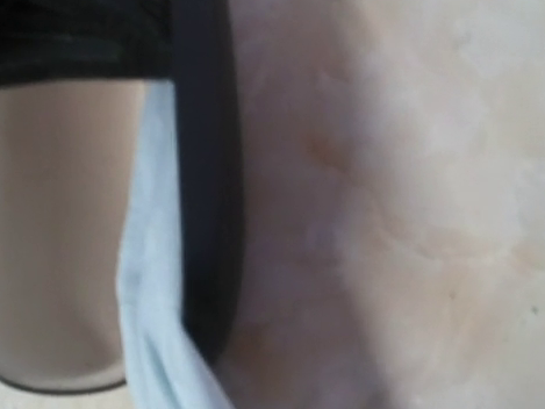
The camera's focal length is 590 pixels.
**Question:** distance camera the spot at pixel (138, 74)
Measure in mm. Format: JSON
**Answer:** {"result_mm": 149}

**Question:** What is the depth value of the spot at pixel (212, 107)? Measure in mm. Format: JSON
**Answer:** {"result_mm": 124}

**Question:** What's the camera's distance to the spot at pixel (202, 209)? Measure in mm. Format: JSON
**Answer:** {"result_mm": 117}

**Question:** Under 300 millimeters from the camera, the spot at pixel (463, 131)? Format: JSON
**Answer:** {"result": true}

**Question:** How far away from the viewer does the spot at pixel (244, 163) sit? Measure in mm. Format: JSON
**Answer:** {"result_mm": 179}

